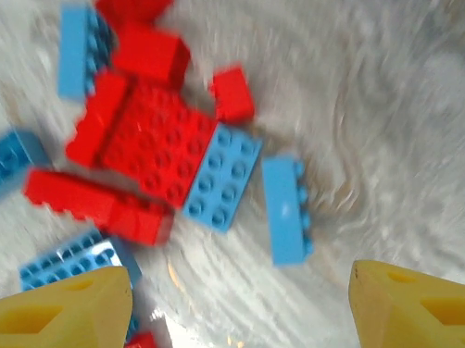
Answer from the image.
**Question:** Suppose someone rolled the light blue lego at (286, 197) directly at the blue brick at (89, 253). Would it head toward the right or left of the photo? Answer in JSON.
**Answer:** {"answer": "left"}

**Question:** Which way should I push the blue brick at (89, 253) to get it closer to the light blue lego at (286, 197): left or right, from the camera's view? Answer in JSON.
**Answer:** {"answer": "right"}

**Question:** In a y-up frame laid over the photo, is the y component of the offset vector from the blue brick at (89, 253) toward the light blue lego at (286, 197) positive or negative? Answer in JSON.
**Answer:** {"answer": "positive"}

